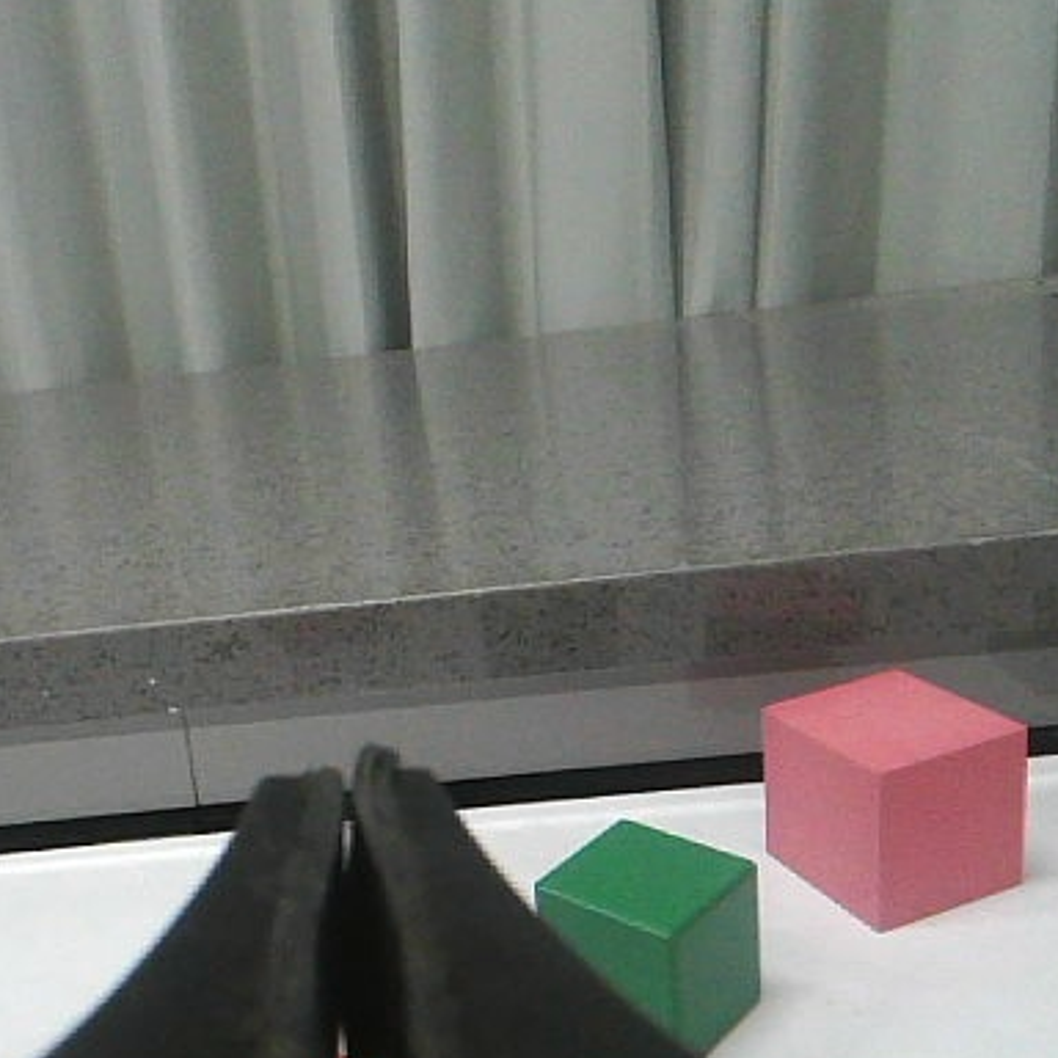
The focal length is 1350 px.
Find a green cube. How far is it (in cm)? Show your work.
Pixel: (651, 905)
Edge pixels: (596, 840), (756, 1000)
Apparent size = √((756 - 596)² + (1000 - 840)²) = 226 px
Physical size ≈ 6.8 cm
Distance = focal length · physical size / apparent size = 1350 · 6.8 / 226 = 40.6 cm
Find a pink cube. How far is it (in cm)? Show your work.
Pixel: (896, 781)
Edge pixels: (895, 670), (895, 927)
Apparent size = 927 - 670 = 257 px
Physical size ≈ 9.3 cm
Distance = focal length · physical size / apparent size = 1350 · 9.3 / 257 = 48.9 cm
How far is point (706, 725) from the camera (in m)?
0.564
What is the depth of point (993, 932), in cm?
45.3
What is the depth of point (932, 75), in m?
1.106
